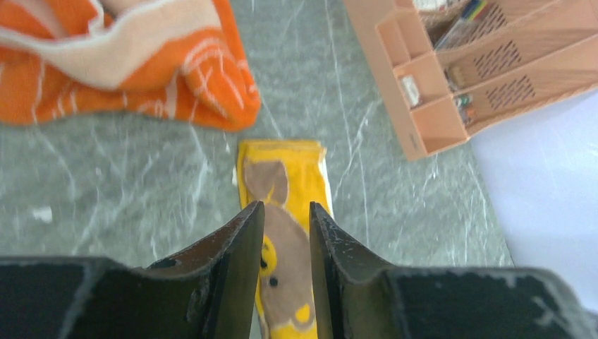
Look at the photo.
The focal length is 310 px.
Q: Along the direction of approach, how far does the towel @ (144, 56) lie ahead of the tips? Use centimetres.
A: 17.2 centimeters
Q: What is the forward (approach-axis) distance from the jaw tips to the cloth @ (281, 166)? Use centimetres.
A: 15.8 centimeters
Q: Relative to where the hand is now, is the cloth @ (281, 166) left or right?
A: Left
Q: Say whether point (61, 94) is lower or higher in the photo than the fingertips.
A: Higher
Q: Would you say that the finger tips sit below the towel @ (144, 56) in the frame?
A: Yes
